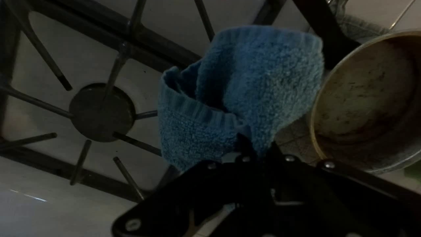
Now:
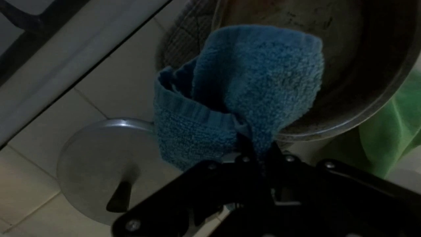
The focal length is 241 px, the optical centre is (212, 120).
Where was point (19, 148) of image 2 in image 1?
hidden
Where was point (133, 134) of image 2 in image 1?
hidden
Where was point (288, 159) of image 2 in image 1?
on the gripper
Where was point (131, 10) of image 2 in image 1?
hidden
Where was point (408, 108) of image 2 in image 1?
out of view
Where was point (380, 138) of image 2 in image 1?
out of view
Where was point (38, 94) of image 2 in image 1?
hidden
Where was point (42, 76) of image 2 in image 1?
hidden
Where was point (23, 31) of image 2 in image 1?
hidden
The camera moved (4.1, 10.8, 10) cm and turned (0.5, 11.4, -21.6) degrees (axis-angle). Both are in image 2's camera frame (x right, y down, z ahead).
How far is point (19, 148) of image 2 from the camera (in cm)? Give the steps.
Match in image 1: hidden, so can't triangulate
Depth by eye ~ 28.6 cm
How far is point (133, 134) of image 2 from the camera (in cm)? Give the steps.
Match in image 1: hidden, so can't triangulate
Depth by eye ~ 25.4 cm
